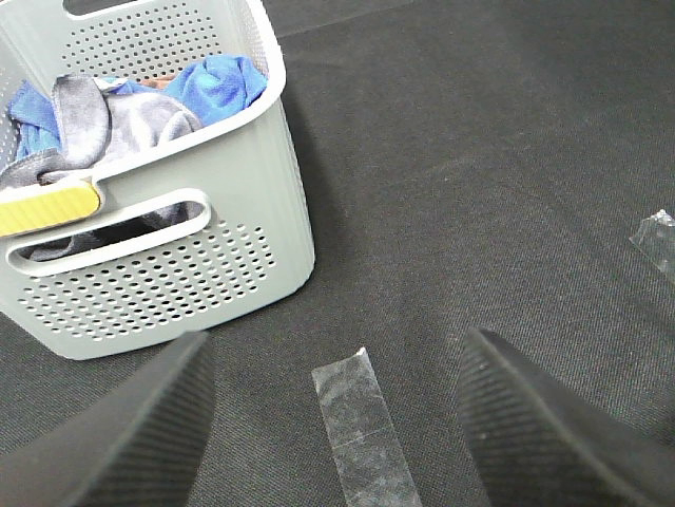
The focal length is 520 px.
Input: What is the distance between the camera and the blue cloth at (x=220, y=82)?
Output: 50.9cm.
Input: how far is the basket at (x=243, y=211) in front of gripper along the direction its pointing
Output: 22.7cm.
Input: side-to-side offset of the towel at (x=124, y=118) from fingertips
Output: Left 19.4cm.
